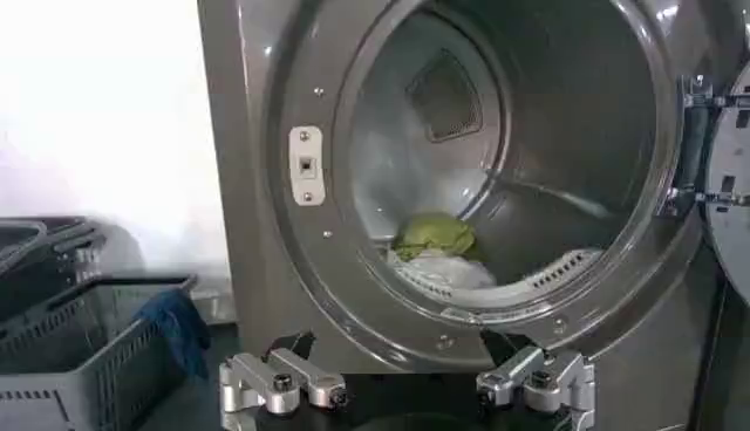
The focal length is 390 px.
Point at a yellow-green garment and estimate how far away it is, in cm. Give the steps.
Location: (434, 231)
Endpoints: (397, 239), (472, 231)
Size in the image = sqrt((472 - 397)**2 + (239 - 231)**2) = 75 px
True size ~ 2.4 cm
Depth = focal length * true size / size in the image = 390 * 2.4 / 75 = 12.5 cm
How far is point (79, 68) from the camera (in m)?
0.101
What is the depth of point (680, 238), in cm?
6.8
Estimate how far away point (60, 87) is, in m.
0.102
